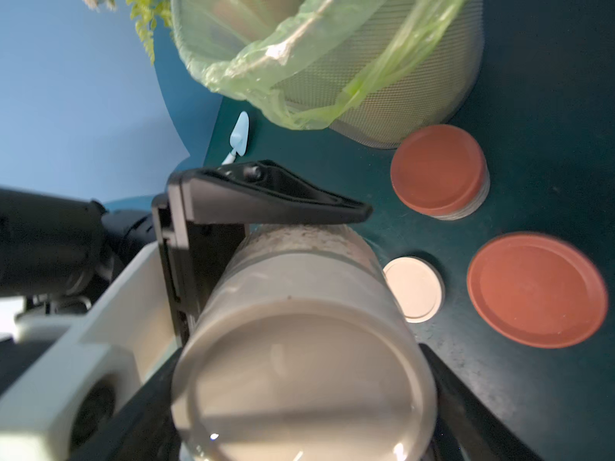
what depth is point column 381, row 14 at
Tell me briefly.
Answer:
Roughly 160mm from the viewpoint.
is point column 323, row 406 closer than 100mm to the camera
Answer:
Yes
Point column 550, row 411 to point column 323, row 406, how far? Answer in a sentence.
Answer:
It comes to 343mm.
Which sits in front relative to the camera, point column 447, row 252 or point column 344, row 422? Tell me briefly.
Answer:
point column 344, row 422
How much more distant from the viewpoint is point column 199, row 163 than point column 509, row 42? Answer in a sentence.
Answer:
That's about 441mm.
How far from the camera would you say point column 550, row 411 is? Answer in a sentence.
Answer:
I'd say 290mm.
